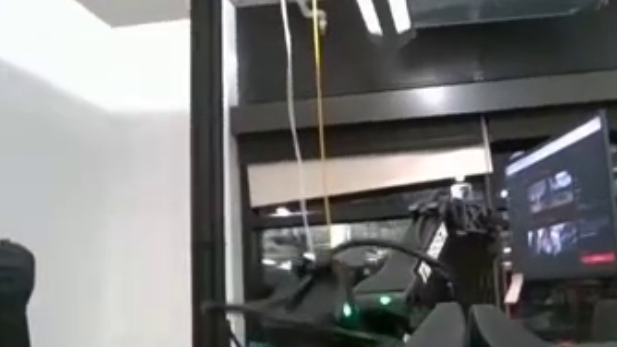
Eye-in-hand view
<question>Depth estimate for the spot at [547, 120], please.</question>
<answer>about 3350 mm</answer>
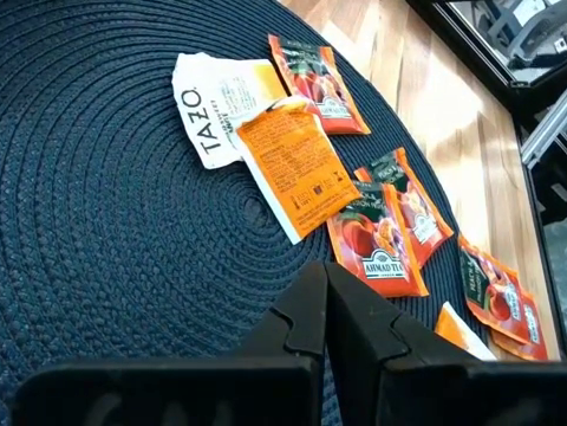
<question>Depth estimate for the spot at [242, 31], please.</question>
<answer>about 249 mm</answer>
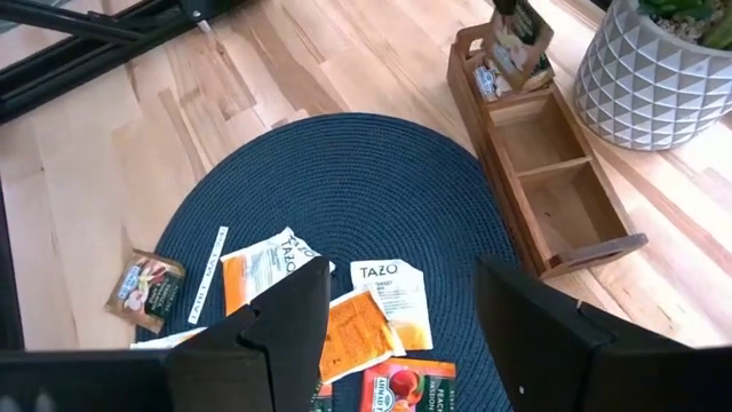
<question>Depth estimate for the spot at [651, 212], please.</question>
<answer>about 335 mm</answer>
